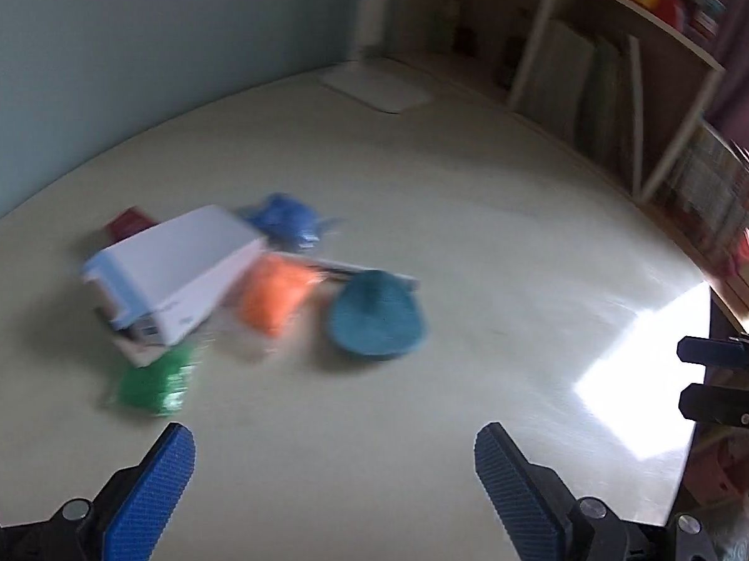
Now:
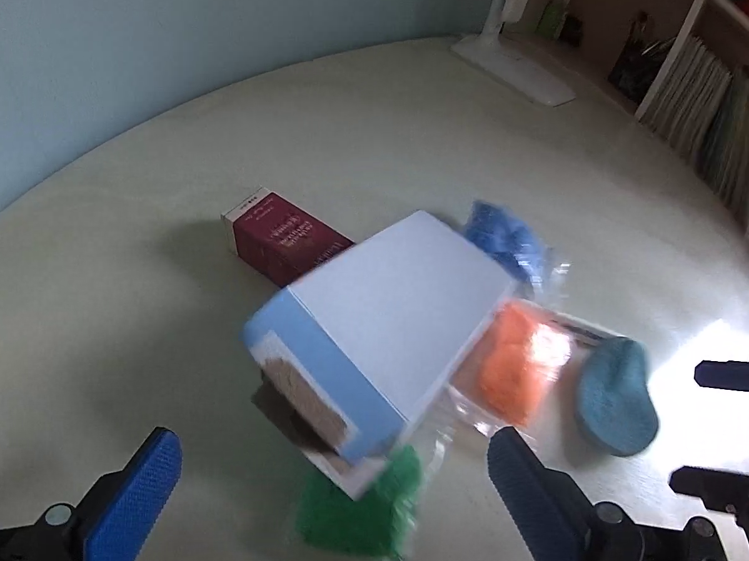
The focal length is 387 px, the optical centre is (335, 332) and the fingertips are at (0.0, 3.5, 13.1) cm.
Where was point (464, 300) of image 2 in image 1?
[215, 248]
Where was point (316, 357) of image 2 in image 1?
[115, 278]
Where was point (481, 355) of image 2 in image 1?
[241, 289]
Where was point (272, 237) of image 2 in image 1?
[124, 230]
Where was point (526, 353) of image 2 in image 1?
[271, 283]
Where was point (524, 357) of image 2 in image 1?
[268, 285]
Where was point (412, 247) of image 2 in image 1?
[191, 223]
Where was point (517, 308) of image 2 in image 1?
[269, 256]
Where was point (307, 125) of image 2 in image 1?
[178, 160]
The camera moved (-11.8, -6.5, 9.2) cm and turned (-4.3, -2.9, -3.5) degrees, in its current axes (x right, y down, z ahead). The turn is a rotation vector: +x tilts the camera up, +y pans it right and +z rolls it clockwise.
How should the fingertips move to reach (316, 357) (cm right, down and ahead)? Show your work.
Match in image 1: (115, 278)
Lens distortion: too large to triangulate
Depth ≈ 11.9 cm
Right of the camera = (x - centre x) · depth / focal length = (316 - 335) · 11.9 / 387 = -0.6 cm
Down from the camera = (y - centre y) · depth / focal length = (357 - 332) · 11.9 / 387 = 0.8 cm
Offset = (right, down, depth) - fingertips = (-0.6, 0.8, 11.9) - (0.0, 3.5, 13.1) = (-0.6, -2.7, -1.2) cm
Between the fingers? no
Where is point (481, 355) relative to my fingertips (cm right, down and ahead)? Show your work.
Match in image 1: (241, 289)
Lens distortion: small
Corrected for the turn = (241, 289) rotated by (4.3, 2.9, 3.5) degrees = (264, 255)
Shift in x = 264 - 481 = -217 px
Pixels from centre = 264 - 335 = -71 px
Depth = (focal length · move right - pixels from centre · move ahead) / shift = (387 · (-11.8) - (-71) · 9.2) / (-217) = (-4566.6 - (-653.2)) / (-217) = -3913.4 / (-217) = 18.0 cm
Right of the camera ≈ 7.2 cm
Down from the camera ≈ 1.1 cm
Offset = (right, down, depth) - fingertips = (7.2, 1.1, 18.0) - (0.0, 3.5, 13.1) = (7.2, -2.4, 4.9) cm
Between the fingers? no
